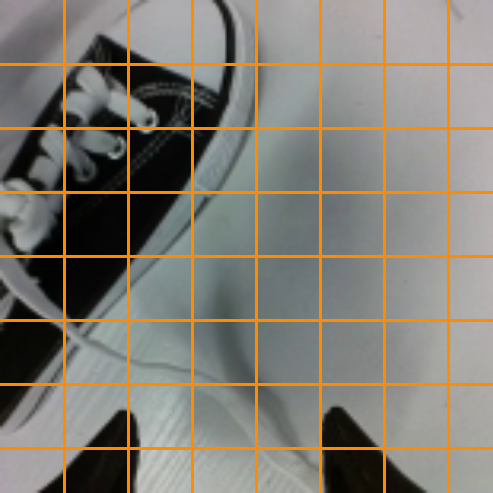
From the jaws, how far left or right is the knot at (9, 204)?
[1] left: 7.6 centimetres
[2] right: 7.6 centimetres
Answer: [1] left: 7.6 centimetres
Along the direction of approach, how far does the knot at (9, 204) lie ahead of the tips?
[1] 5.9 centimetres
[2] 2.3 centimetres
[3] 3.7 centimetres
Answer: [3] 3.7 centimetres
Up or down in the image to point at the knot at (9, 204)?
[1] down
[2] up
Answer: [2] up
